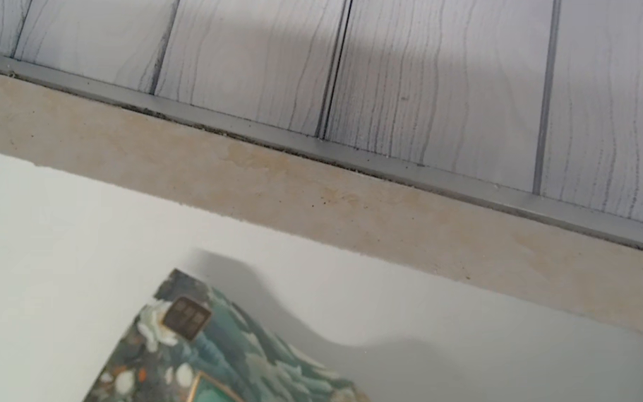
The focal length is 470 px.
<question>Camera-wise, the spot at pixel x=260, y=377 or the spot at pixel x=489, y=15, which is closer?</question>
<answer>The spot at pixel x=260, y=377</answer>
<question>In the actual world, the spot at pixel x=489, y=15 is how far from the spot at pixel x=576, y=231? Roughly is fine.</question>
<answer>224 millimetres</answer>
<question>In terms of depth, which comes first from the camera: the spot at pixel x=416, y=321 or the spot at pixel x=576, y=231?</question>
<answer>The spot at pixel x=416, y=321</answer>
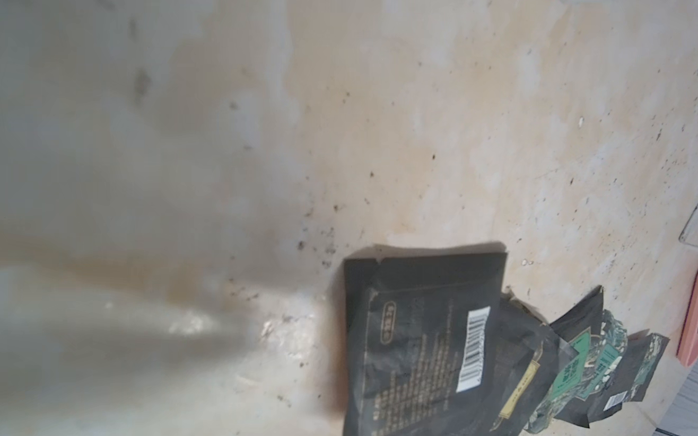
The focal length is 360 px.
<question>Camera-wise, the spot at pixel x=260, y=77 or the spot at pixel x=561, y=11, which is closer?</question>
<answer>The spot at pixel x=260, y=77</answer>
<question>In the actual world, the spot at pixel x=52, y=151 is how far from the spot at pixel x=629, y=279? Roughly is fine.</question>
<answer>326 millimetres</answer>
<question>In terms of depth, which comes first from the camera: the spot at pixel x=629, y=279 or the spot at pixel x=77, y=179?</question>
<answer>The spot at pixel x=77, y=179</answer>
